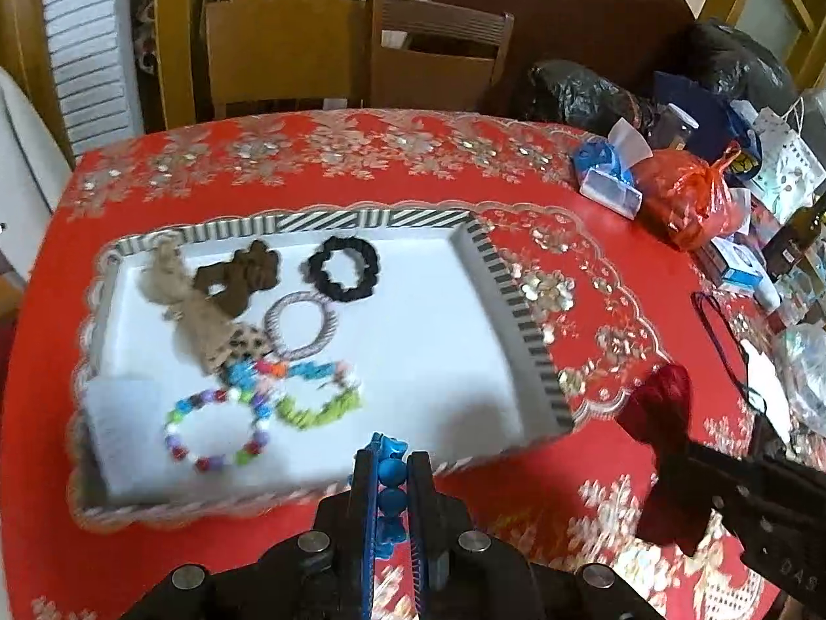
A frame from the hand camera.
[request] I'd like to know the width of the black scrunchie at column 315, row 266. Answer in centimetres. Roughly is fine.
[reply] approximately 6 centimetres
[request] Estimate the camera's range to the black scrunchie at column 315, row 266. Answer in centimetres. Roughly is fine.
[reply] approximately 32 centimetres
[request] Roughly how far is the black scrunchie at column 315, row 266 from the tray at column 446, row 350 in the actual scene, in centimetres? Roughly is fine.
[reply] approximately 13 centimetres
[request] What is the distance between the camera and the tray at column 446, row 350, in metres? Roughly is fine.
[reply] approximately 0.32 metres
